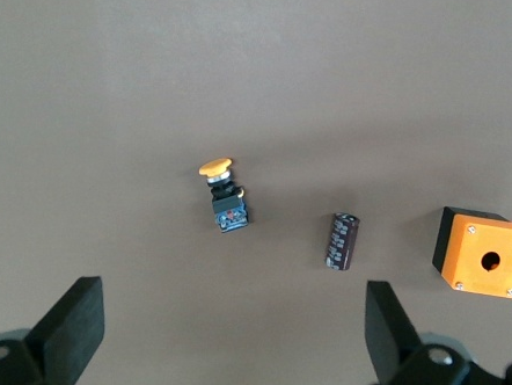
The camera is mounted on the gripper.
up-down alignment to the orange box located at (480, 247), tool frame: down: 0.106 meters
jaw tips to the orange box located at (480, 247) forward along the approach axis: 0.307 meters
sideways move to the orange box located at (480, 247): right: 0.243 meters
